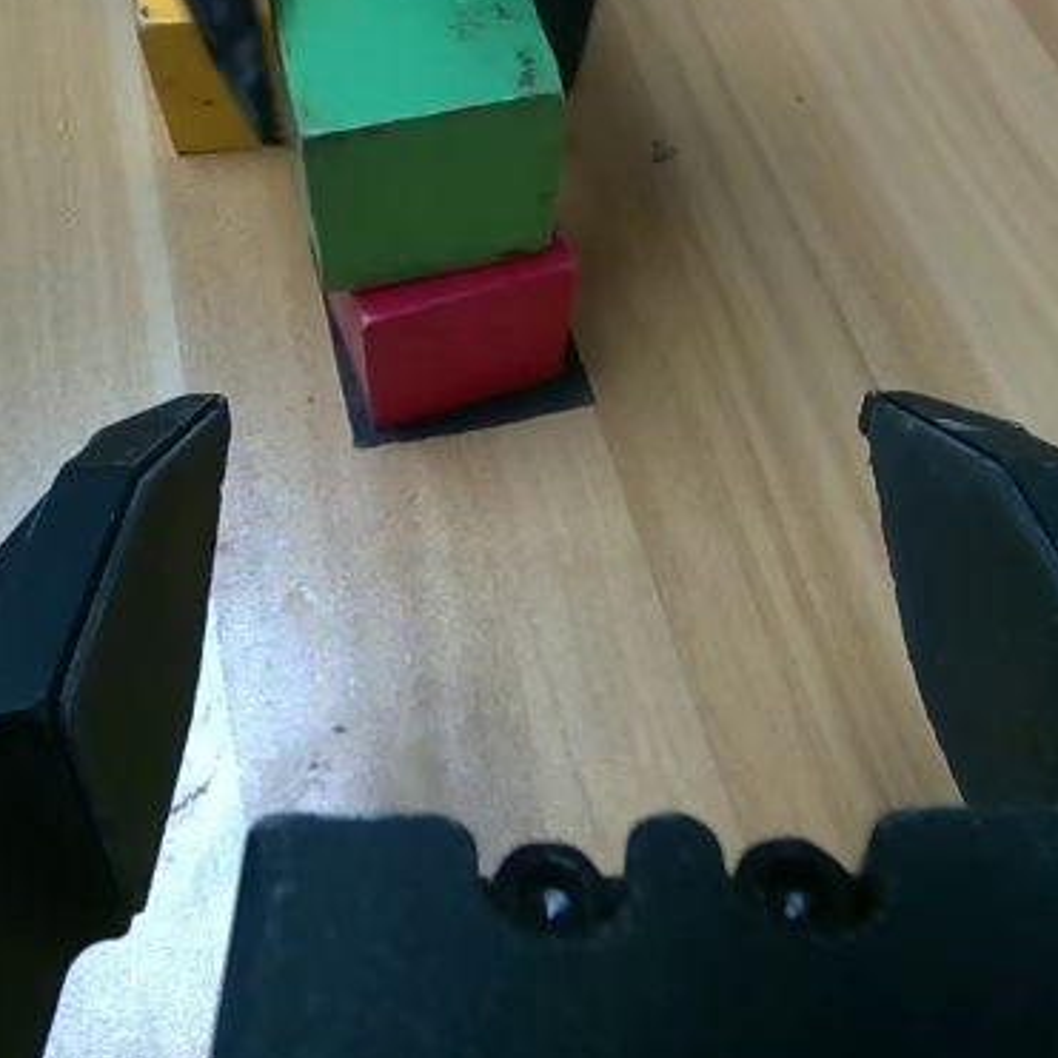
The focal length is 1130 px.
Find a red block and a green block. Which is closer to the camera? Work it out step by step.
Red block: pixel (440, 346), depth ≈ 20.1 cm
Green block: pixel (417, 55), depth ≈ 16.5 cm
Compare the depths: 16.5 < 20.1
Closer: green block
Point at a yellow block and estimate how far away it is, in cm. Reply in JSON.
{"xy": [206, 121], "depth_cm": 24.8}
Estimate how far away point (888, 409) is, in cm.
11.5
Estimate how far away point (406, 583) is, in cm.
20.5
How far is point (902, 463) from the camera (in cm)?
11.2
